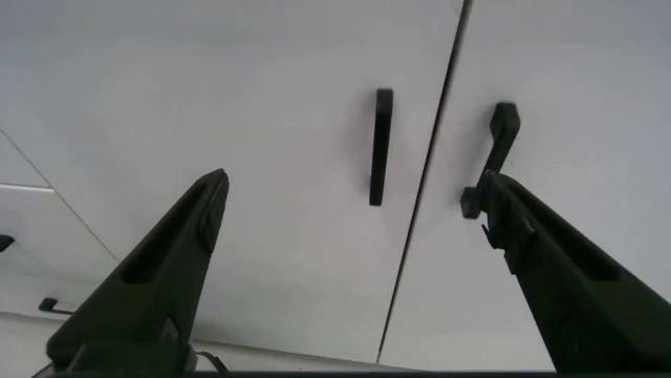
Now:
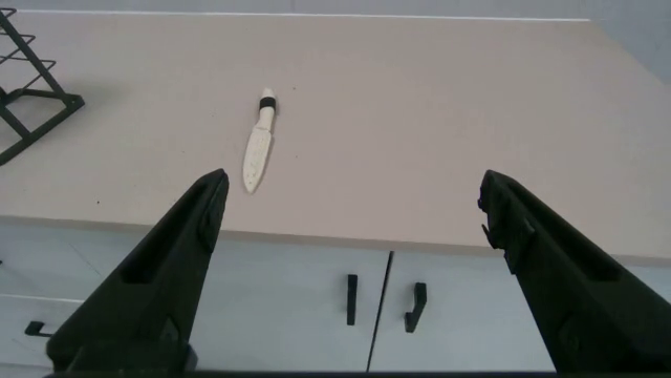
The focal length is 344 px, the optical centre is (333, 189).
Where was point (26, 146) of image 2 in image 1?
out of view
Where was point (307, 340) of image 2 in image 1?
[306, 252]
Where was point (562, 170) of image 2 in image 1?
out of view
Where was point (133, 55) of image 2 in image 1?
out of view
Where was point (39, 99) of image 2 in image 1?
out of view
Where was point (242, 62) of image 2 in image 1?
out of view
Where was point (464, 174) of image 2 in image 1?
out of view
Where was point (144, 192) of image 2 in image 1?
out of view
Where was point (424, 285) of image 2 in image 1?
[512, 105]
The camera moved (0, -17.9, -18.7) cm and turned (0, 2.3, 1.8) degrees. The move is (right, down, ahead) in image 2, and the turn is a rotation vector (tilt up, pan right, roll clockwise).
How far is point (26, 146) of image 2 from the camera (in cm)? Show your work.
Match in image 1: out of view, so can't triangulate
Estimated depth ≈ 41.9 cm
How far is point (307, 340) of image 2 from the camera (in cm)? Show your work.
Match in image 1: (306, 252)
Lens distortion: small
Corrected for the turn = (306, 252) rotated by (0, -2.3, -1.8) degrees = (294, 253)
Parallax in y = 253 − 340 = -87 px
Pixels from centre = 253 − 189 = 64 px
Depth = (focal length × move down − pixels from centre × move ahead) ÷ parallax = (344 × (-17.9) − 64 × (-18.7)) ÷ (-87) = (-6157.6 − (-1196.8)) ÷ (-87) = -4960.8 ÷ (-87) = 57.0 cm
